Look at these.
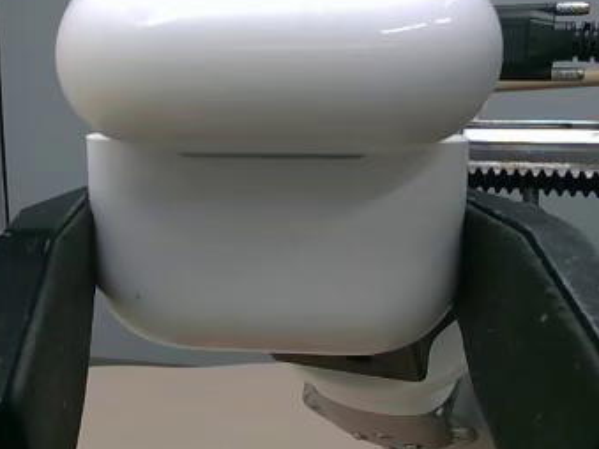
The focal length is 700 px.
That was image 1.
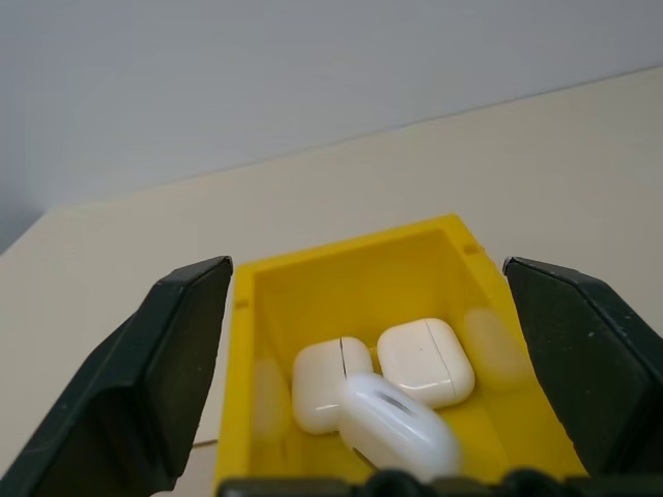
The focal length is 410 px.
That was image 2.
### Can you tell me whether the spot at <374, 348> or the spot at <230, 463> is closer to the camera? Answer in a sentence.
Comparing the spot at <374, 348> and the spot at <230, 463>, the smaller distance from the camera belongs to the spot at <230, 463>.

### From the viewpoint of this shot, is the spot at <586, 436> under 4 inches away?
Yes.

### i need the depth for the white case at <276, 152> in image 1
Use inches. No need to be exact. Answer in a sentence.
The camera is separated from the white case at <276, 152> in image 1 by 3 inches.

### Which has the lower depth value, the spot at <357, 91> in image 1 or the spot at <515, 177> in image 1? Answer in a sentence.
From the camera's viewpoint, the closer of the spot at <357, 91> in image 1 and the spot at <515, 177> in image 1 is the spot at <357, 91> in image 1.

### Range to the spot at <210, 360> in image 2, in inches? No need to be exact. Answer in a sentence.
The spot at <210, 360> in image 2 is at a depth of 3 inches.

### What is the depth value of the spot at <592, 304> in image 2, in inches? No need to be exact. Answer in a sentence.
The spot at <592, 304> in image 2 sits 3 inches from the camera.

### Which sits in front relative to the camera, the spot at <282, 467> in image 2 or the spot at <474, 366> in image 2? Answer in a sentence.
In the comparison between the spot at <282, 467> in image 2 and the spot at <474, 366> in image 2, the closer to the camera is the spot at <282, 467> in image 2.

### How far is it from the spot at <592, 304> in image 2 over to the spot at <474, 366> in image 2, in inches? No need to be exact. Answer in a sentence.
As the crow flies, the spot at <592, 304> in image 2 to the spot at <474, 366> in image 2 is 6 inches.

